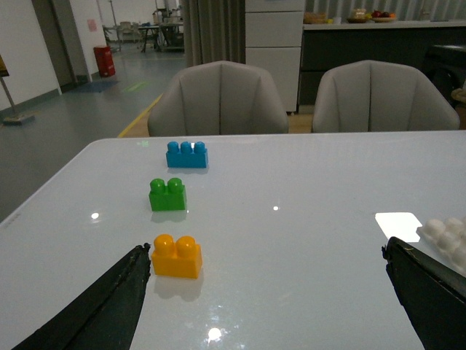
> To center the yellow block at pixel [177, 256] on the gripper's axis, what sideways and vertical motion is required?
left 8.4 centimetres; down 21.8 centimetres
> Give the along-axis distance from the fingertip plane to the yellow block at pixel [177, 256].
21.2 centimetres
